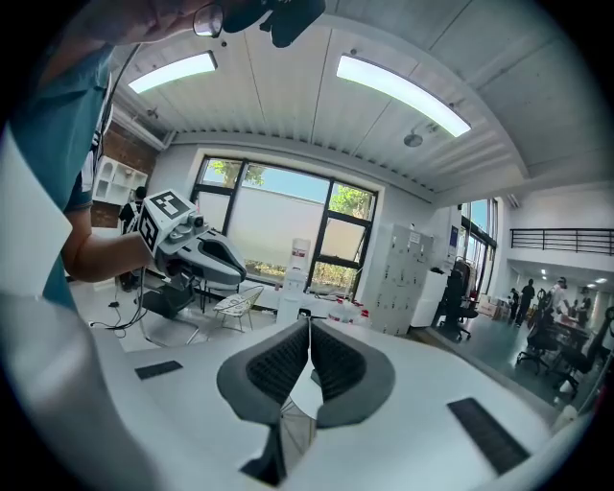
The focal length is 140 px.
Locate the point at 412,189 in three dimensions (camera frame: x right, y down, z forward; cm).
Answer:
(228.9, -131.1, 273.2)

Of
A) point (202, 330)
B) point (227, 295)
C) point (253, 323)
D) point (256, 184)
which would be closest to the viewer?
point (202, 330)

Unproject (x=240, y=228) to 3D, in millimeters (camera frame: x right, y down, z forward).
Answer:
(-1474, -401, 2876)

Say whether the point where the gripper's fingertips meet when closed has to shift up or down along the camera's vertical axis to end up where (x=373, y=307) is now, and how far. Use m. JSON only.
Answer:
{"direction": "down", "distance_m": 0.985}

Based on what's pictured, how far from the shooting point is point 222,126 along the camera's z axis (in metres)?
2.098

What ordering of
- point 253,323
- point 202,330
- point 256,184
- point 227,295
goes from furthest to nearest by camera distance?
point 256,184 > point 227,295 > point 253,323 > point 202,330

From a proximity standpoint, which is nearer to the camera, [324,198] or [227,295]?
[227,295]

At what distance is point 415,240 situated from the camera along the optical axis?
7.577ft

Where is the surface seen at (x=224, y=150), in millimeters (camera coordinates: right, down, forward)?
(-1778, -2045, 2438)

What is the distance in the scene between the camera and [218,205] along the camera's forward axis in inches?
110.06

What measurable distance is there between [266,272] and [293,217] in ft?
4.266

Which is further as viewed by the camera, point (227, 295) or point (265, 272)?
point (265, 272)

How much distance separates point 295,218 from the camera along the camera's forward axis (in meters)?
2.976

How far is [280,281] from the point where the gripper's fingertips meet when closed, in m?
3.021

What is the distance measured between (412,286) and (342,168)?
2663 millimetres

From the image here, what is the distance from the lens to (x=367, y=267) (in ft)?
9.377

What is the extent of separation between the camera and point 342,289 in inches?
123.62

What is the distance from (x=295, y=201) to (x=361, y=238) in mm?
1660

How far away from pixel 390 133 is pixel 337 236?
2.130m

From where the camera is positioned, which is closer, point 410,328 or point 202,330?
point 202,330

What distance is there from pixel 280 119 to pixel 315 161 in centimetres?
101.0

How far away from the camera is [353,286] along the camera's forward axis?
3.142 meters

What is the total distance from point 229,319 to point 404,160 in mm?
4113

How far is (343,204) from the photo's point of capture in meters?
3.081

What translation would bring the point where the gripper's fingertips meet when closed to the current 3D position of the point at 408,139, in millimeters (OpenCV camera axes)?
(1123, -1285, 1124)

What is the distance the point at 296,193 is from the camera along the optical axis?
2.967 m

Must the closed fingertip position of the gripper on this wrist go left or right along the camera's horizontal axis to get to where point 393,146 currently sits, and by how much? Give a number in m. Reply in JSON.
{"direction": "right", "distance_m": 1.388}
